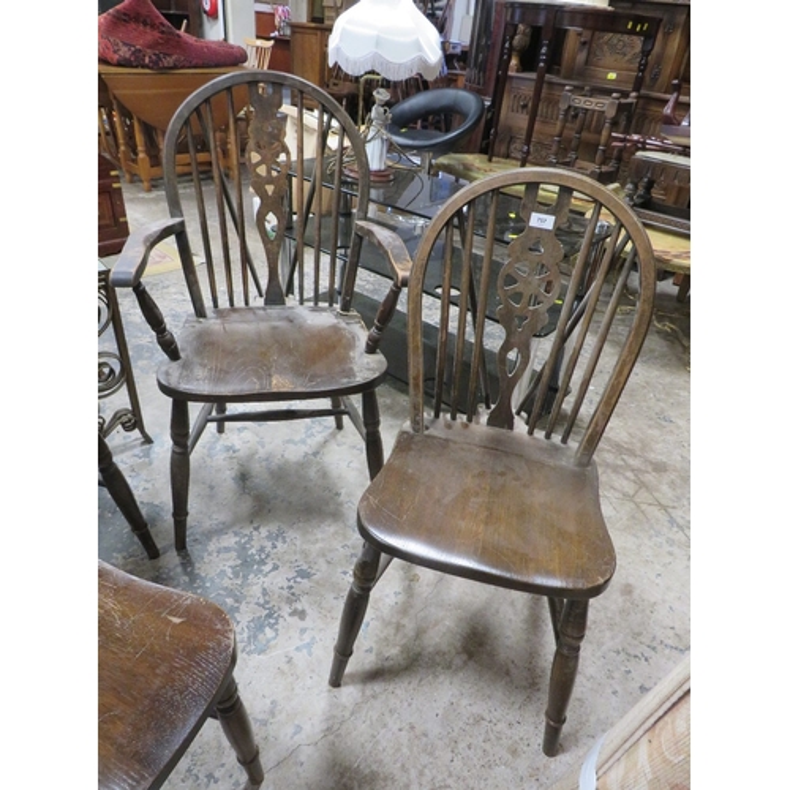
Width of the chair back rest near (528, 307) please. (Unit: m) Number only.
0.45

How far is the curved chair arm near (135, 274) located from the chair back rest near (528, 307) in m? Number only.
0.70

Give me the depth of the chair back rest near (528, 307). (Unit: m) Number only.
1.30

